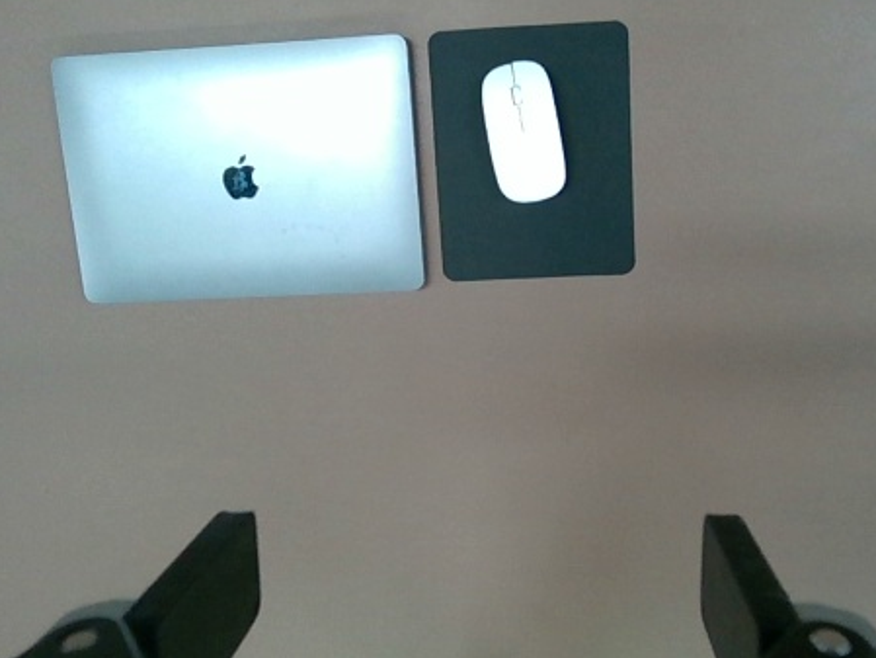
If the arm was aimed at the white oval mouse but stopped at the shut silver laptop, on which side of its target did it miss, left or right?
Left
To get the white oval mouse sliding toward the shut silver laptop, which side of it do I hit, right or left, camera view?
Right
